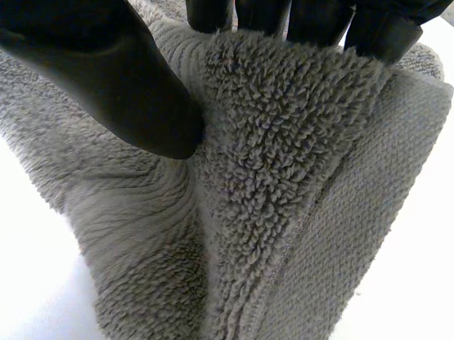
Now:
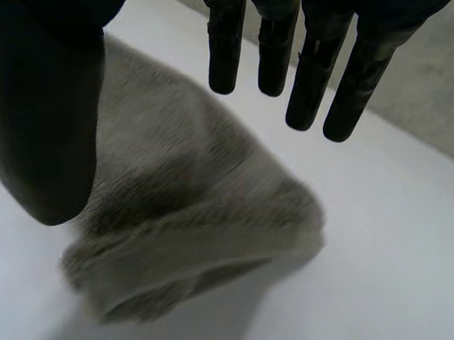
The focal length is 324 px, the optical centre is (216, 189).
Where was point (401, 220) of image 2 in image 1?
out of view
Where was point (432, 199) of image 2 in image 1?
out of view
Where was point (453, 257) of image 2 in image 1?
out of view
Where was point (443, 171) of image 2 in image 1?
out of view
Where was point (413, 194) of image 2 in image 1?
out of view
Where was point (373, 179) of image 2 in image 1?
out of view
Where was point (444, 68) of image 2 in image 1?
out of view
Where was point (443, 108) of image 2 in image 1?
out of view
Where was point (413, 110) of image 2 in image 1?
out of view
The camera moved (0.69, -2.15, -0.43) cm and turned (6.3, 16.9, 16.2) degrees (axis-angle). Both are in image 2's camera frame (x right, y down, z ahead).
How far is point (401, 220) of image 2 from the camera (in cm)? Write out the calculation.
Same point in image 1: out of view, so can't triangulate
Estimated depth ≈ 35.6 cm
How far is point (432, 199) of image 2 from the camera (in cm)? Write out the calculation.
Same point in image 1: out of view, so can't triangulate
Estimated depth ≈ 42.8 cm
